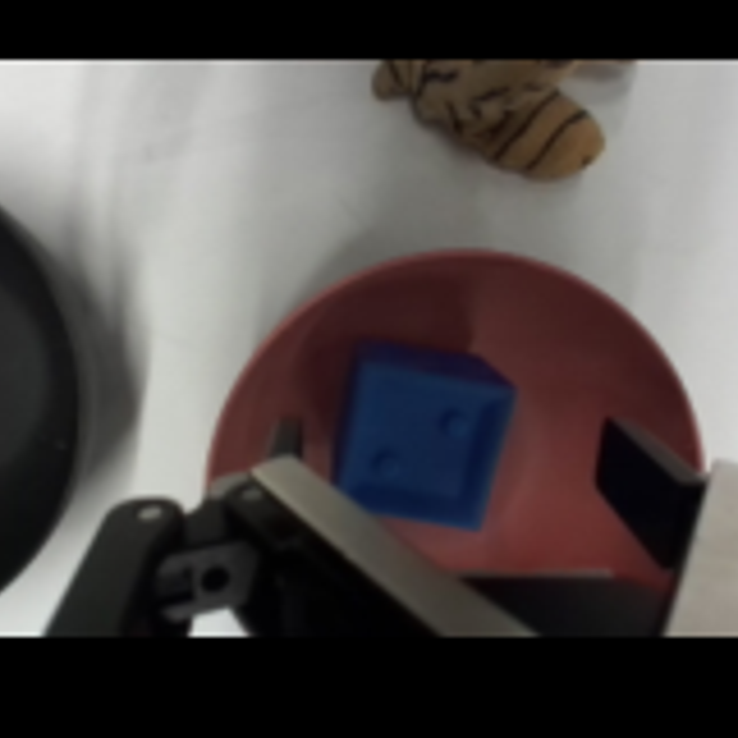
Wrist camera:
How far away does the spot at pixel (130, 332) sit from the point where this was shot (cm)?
23.2 centimetres
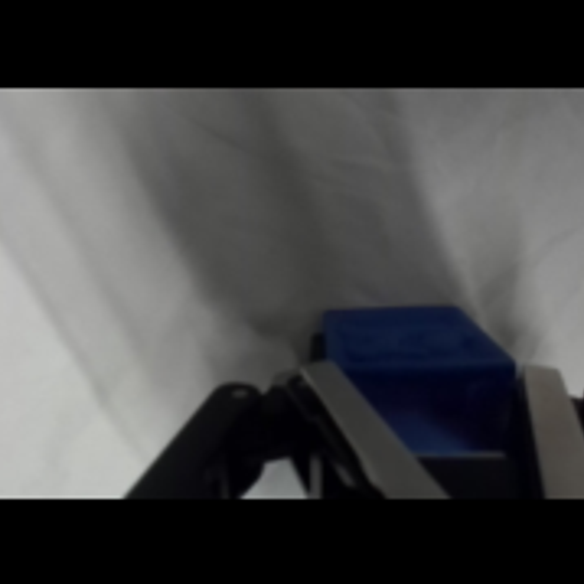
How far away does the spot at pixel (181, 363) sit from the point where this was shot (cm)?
16.7 centimetres
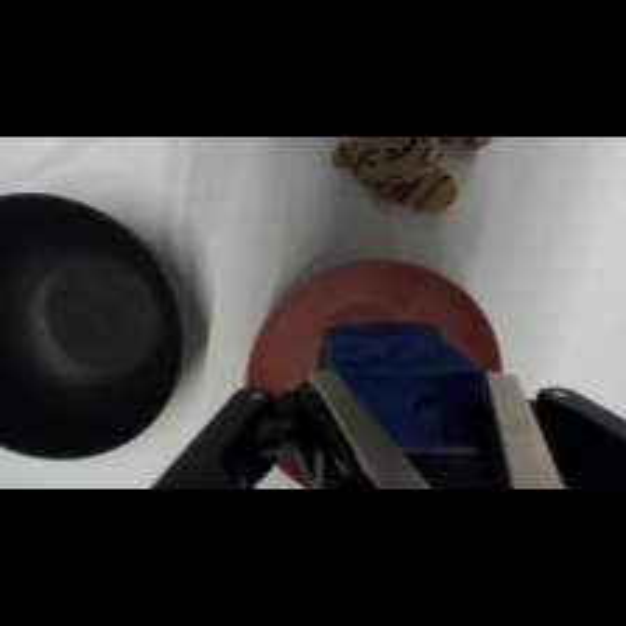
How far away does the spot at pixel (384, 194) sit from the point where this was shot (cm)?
26.4 centimetres
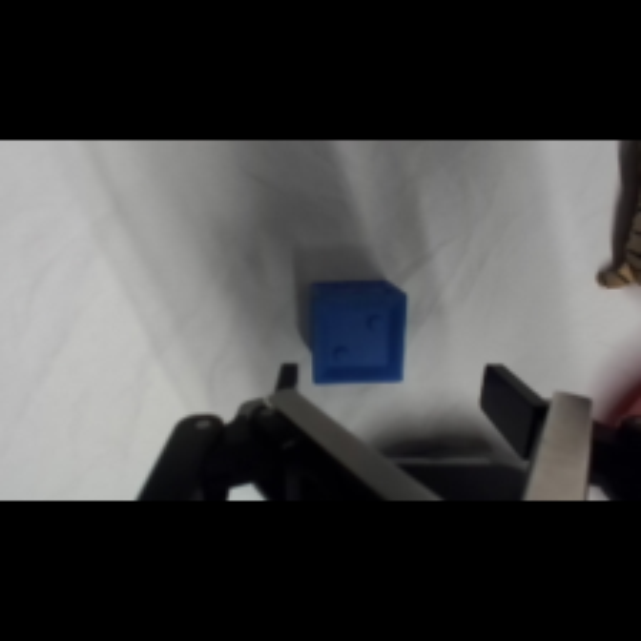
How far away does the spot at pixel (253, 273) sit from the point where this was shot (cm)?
24.1 centimetres
